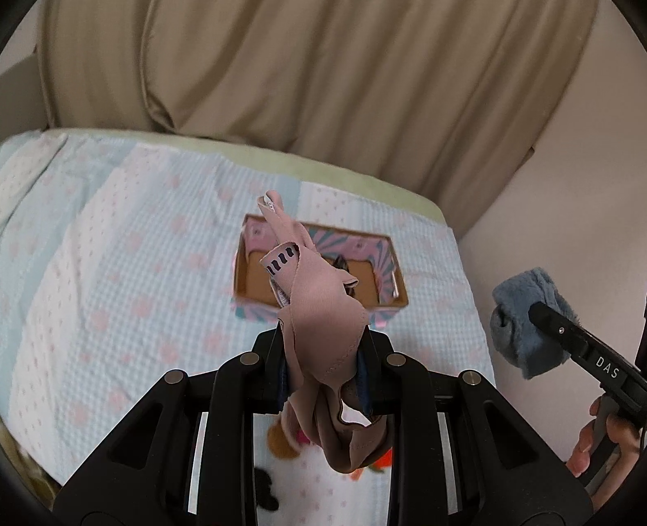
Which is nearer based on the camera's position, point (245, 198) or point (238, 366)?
point (238, 366)

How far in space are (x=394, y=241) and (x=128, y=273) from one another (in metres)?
0.67

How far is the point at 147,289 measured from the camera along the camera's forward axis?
15.99 inches

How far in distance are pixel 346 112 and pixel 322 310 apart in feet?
2.56

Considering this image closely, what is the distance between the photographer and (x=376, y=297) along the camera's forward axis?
1.824 ft

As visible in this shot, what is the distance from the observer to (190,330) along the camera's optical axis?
0.40 metres

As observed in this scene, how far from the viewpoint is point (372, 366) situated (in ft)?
0.26

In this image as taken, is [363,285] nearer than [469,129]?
Yes

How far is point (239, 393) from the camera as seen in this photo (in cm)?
6.2

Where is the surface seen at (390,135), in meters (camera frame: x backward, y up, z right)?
(-0.743, 0.420, 0.222)

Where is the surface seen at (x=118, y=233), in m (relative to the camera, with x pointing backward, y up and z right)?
(-0.433, 0.060, -0.470)

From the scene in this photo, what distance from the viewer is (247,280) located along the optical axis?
489 mm

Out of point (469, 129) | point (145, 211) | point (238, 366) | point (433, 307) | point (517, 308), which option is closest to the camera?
point (238, 366)

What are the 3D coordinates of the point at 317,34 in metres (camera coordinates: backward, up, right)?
(-0.481, 0.626, -0.015)

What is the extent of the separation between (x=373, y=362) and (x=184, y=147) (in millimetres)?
820

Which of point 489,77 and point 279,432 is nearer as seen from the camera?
point 279,432

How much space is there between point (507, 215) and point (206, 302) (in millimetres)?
961

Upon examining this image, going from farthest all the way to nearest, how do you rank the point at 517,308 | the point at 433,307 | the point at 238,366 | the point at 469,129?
1. the point at 469,129
2. the point at 433,307
3. the point at 517,308
4. the point at 238,366

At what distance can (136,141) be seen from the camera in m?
0.59

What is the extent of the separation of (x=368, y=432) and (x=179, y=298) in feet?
1.45

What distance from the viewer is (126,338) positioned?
1.125ft

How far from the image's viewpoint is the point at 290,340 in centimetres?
9.2

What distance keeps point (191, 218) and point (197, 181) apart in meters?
0.13
